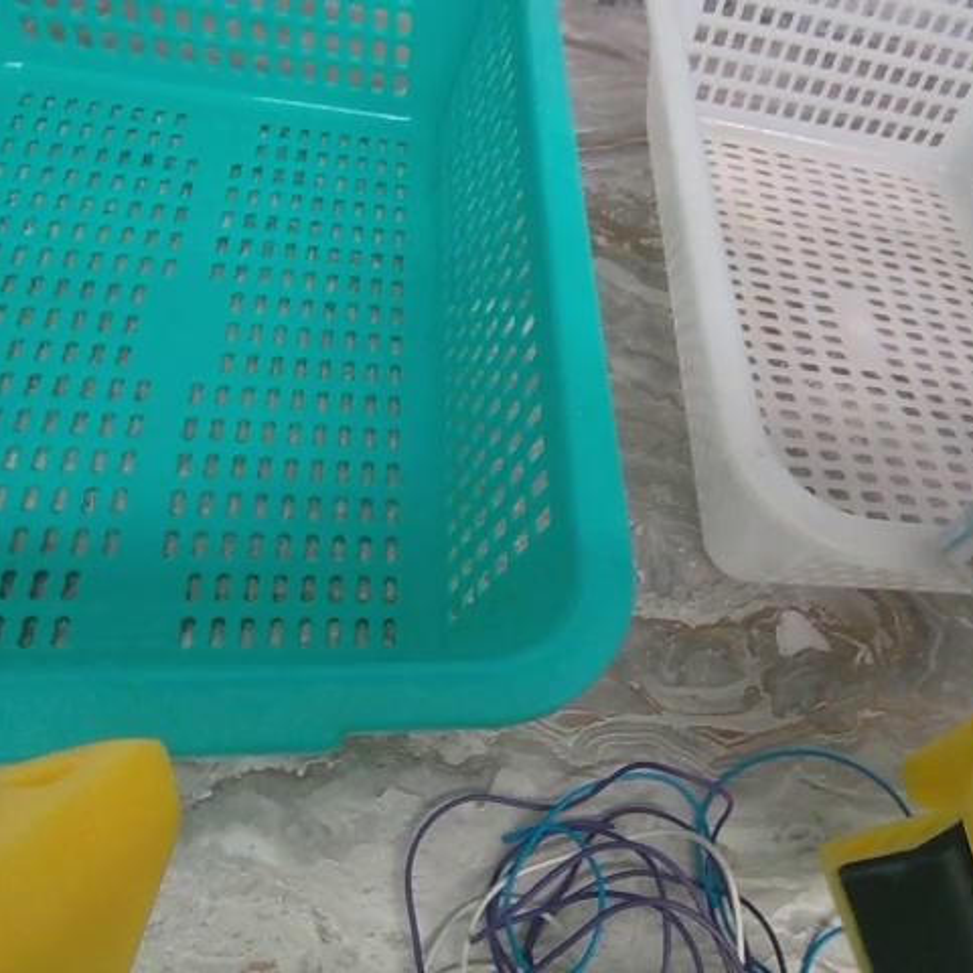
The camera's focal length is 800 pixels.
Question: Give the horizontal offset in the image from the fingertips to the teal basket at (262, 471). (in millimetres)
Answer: left by 109 millimetres

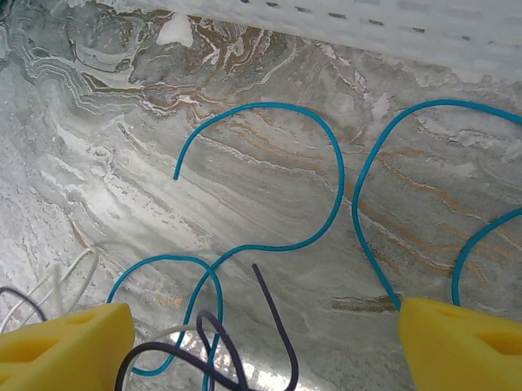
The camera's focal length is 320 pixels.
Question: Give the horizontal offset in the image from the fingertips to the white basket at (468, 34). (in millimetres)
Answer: right by 68 millimetres

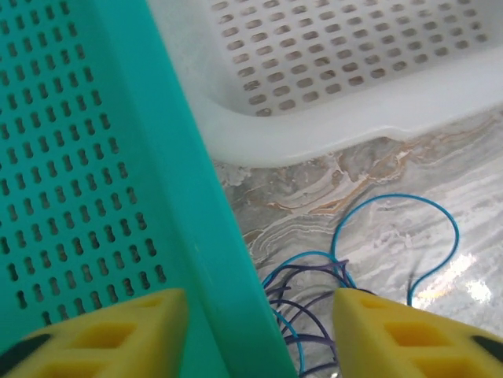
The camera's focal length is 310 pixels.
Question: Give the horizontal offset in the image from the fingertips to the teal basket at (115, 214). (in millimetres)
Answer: left by 80 millimetres

